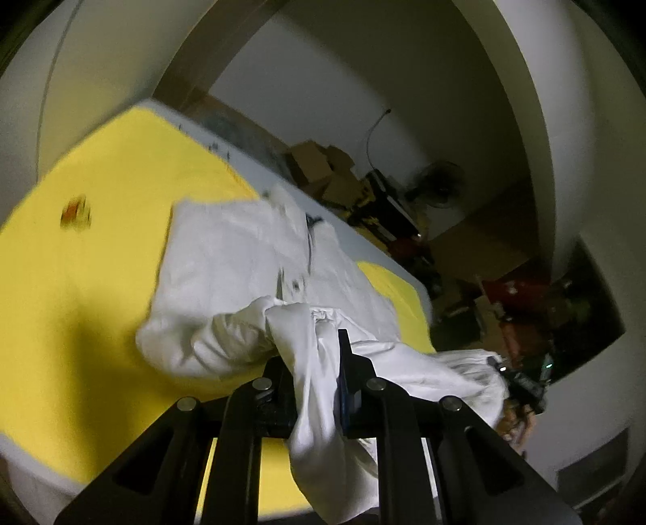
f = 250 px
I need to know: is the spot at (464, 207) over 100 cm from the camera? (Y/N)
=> Y
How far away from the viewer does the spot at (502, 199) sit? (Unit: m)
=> Around 2.075 m.
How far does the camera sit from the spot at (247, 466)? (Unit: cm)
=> Around 4.5 cm.
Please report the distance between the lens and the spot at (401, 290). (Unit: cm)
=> Maybe 92.8 cm.
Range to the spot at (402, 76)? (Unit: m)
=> Close to 1.326 m.
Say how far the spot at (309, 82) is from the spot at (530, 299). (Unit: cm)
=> Just about 232.1 cm.
